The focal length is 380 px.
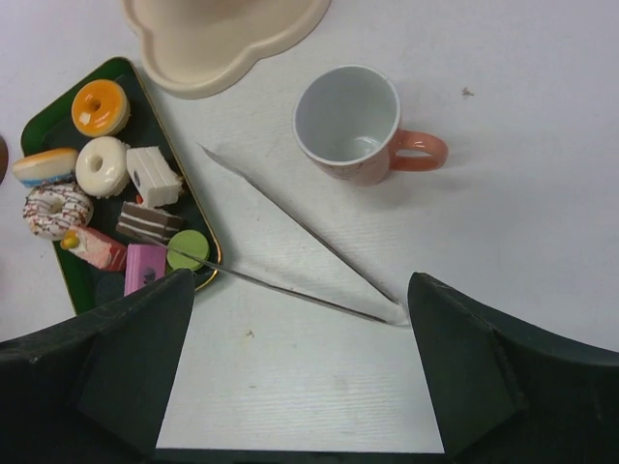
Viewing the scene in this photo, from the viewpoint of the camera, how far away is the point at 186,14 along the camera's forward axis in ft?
1.51

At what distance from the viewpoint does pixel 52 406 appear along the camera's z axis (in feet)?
0.22

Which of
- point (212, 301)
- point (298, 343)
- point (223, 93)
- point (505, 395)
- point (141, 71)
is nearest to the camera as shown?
point (505, 395)

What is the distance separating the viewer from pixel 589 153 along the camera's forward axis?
0.32 m

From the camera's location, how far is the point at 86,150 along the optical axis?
0.43m

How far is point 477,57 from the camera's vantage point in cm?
36.1

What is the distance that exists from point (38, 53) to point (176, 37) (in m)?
0.23

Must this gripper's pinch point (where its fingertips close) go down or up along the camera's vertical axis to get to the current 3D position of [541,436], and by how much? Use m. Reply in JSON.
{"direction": "down", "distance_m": 0.018}

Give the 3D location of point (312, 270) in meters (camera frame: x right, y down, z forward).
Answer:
(0.005, 0.038, 0.367)

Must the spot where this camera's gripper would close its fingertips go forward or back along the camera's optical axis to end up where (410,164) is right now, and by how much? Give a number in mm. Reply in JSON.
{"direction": "forward", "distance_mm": 163}

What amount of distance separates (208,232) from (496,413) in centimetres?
35.4

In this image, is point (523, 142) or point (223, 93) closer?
point (523, 142)

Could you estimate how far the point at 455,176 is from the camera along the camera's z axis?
13.68 inches

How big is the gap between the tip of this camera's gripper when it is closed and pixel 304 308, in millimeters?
221

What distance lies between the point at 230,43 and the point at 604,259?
0.43 m

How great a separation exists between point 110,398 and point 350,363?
0.927 feet

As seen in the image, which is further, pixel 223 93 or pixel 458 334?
pixel 223 93

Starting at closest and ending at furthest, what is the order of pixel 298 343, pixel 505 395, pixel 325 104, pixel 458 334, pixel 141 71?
1. pixel 505 395
2. pixel 458 334
3. pixel 325 104
4. pixel 298 343
5. pixel 141 71

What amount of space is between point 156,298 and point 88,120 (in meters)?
0.41

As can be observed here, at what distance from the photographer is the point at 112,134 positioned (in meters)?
0.45

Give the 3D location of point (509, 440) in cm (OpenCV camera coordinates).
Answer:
(4.1, 4.2, 7.6)

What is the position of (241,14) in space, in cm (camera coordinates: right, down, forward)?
(-7.7, -25.1, 43.9)

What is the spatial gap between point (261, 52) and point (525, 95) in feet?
0.89

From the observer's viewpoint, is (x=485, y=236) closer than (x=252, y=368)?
Yes

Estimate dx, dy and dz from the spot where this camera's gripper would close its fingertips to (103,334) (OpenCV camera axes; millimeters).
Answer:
(-42, 4, -67)

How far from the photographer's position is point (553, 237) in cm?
31.7

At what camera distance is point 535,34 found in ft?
1.15
